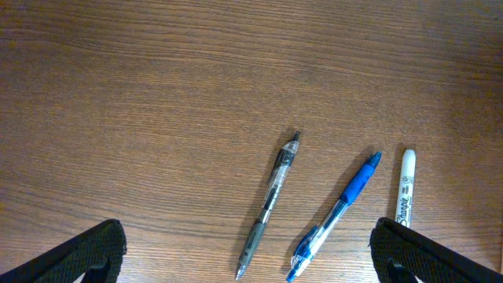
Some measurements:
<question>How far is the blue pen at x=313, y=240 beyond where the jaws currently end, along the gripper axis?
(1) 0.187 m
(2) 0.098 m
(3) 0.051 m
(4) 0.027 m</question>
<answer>2</answer>
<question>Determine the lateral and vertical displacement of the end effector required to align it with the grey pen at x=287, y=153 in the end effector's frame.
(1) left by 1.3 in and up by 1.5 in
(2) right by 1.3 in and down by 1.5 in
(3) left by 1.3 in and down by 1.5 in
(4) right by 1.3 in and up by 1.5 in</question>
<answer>2</answer>
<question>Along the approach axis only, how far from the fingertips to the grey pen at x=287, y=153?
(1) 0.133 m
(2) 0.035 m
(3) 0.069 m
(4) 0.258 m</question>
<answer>1</answer>
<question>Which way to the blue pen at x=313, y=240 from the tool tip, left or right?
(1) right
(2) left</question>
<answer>1</answer>
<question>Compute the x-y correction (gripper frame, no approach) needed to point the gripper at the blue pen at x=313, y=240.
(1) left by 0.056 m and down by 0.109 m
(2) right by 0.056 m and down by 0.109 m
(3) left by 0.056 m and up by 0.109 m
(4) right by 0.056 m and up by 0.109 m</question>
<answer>2</answer>
